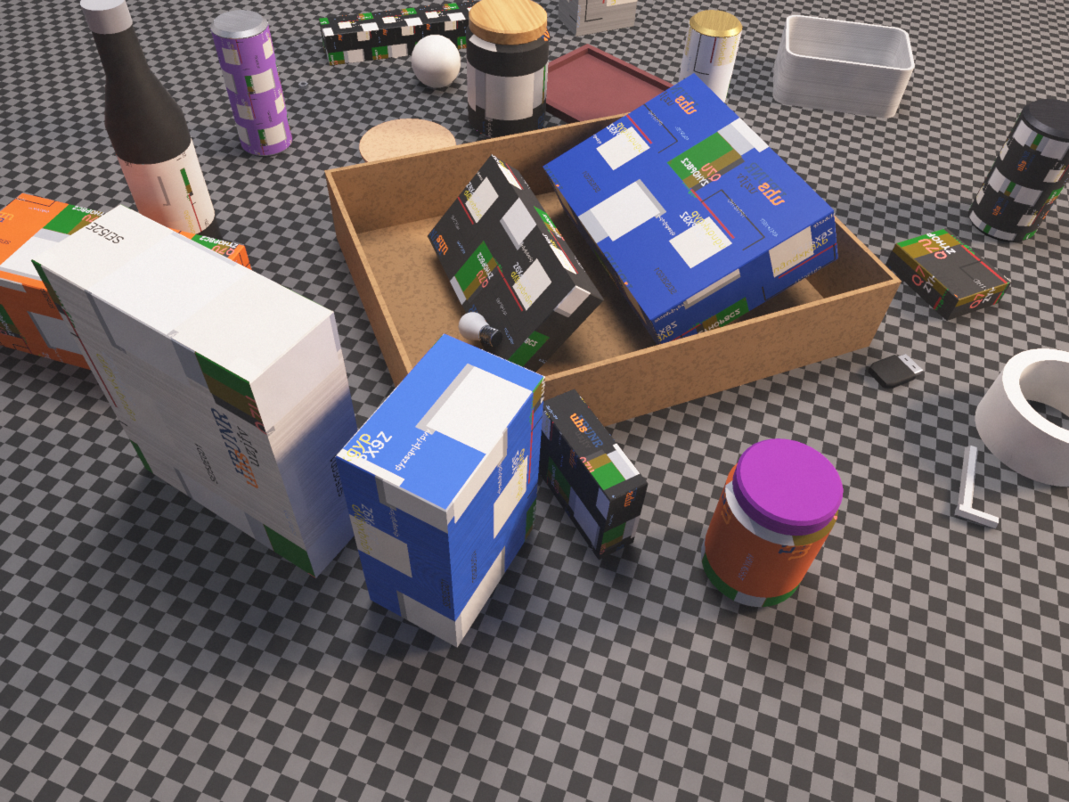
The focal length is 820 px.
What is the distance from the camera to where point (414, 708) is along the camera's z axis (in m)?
0.504

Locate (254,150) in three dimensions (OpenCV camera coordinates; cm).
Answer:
(-29.3, -26.2, 86.1)

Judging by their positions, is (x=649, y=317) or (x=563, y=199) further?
(x=563, y=199)

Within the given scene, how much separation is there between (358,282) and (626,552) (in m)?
0.333

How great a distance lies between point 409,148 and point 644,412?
42.3 cm

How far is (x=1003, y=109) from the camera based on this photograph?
994mm

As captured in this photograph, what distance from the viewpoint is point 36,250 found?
631mm

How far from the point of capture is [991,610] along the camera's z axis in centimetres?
56.1

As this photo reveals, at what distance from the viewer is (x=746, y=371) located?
674 millimetres

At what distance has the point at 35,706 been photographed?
49.6 cm

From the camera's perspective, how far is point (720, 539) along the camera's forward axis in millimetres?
529

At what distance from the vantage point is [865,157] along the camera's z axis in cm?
91.5

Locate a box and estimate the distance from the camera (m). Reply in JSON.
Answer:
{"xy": [590, 474], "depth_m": 0.531}

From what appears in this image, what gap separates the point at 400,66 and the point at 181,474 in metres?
0.638

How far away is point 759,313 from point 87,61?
840 millimetres

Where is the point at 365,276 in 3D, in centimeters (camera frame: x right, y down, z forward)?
(-13.5, -9.9, 65.9)

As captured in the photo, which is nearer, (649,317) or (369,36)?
(649,317)

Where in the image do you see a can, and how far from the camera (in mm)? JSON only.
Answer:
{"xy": [1025, 174], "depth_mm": 770}

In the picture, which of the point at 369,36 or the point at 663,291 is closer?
the point at 663,291
